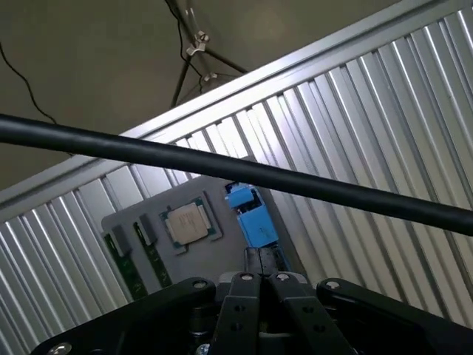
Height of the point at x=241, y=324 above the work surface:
277 mm
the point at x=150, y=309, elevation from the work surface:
266 mm
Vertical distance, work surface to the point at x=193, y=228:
24 mm
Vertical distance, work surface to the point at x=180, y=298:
259 mm
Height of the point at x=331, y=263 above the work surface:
0 mm
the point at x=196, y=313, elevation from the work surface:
257 mm
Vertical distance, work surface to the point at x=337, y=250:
0 mm
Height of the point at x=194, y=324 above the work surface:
257 mm
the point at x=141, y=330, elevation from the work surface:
272 mm
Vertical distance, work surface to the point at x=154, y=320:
268 mm
